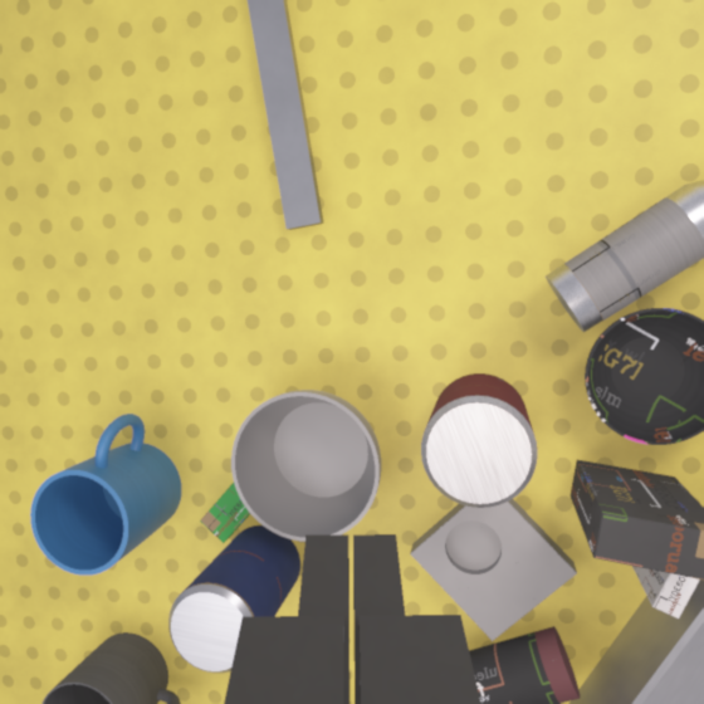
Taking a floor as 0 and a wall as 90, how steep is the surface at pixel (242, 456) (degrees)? 84
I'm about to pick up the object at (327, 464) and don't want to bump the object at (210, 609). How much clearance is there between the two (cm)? 2.2
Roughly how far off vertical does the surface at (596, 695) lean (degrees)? 0
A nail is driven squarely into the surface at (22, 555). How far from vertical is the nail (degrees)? 0
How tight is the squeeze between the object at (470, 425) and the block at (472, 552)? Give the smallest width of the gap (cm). 1.1
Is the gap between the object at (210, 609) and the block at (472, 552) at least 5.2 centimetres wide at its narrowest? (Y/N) Y
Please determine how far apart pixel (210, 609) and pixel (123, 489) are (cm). 11.6
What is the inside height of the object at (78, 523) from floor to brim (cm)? 9.0
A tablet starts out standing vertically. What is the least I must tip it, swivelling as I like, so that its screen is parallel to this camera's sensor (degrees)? 77
